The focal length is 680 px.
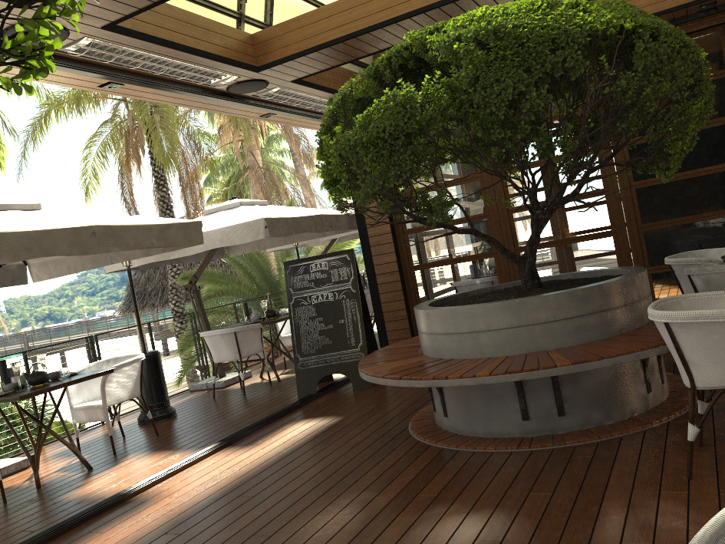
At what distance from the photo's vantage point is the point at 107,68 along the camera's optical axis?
4898 millimetres

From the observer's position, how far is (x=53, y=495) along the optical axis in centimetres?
493

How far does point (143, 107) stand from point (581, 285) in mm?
11335

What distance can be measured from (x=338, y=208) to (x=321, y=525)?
2358mm

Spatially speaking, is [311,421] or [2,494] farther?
[311,421]

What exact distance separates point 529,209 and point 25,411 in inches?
169

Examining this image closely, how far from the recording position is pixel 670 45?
3.64m

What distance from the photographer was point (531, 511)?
10.1 feet

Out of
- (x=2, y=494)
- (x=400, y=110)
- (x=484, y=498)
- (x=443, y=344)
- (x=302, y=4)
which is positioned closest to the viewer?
(x=484, y=498)

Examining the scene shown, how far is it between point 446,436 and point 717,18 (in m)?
4.94

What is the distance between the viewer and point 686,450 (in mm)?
3483

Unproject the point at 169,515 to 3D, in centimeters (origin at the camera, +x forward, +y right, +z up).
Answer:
(398, -113, -142)

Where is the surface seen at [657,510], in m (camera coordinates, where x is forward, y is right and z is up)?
(2.88, 1.24, -1.01)

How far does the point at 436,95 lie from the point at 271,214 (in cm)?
411

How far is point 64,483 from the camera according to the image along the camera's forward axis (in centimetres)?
523

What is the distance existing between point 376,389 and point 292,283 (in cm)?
142

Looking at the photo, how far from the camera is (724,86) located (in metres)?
6.66

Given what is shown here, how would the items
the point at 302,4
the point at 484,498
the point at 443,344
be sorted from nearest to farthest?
the point at 484,498 → the point at 443,344 → the point at 302,4

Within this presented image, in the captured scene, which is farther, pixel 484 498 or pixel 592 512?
pixel 484 498

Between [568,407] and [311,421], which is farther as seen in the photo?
[311,421]

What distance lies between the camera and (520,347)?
4105mm

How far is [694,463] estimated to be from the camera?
328cm

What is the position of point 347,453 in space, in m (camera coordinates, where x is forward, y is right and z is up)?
(4.59, -0.10, -1.22)
